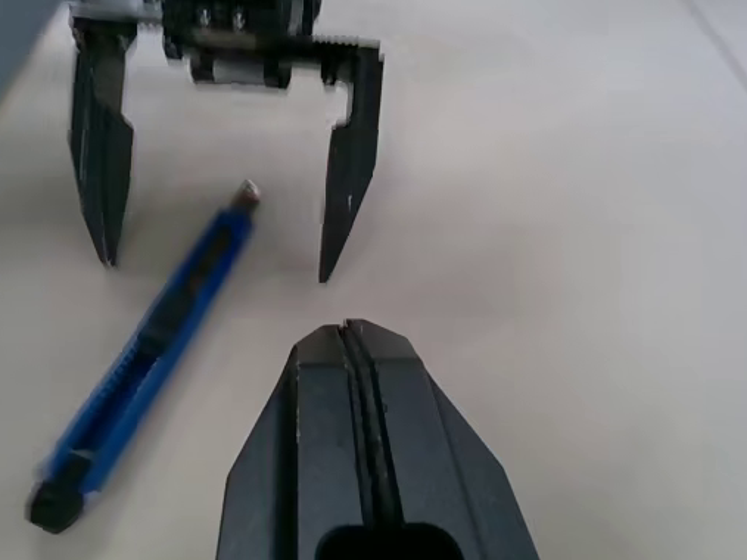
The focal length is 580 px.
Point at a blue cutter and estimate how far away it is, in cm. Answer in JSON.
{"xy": [105, 426], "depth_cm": 15.5}
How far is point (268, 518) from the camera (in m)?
0.06
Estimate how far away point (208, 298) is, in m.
0.19
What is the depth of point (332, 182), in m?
0.19
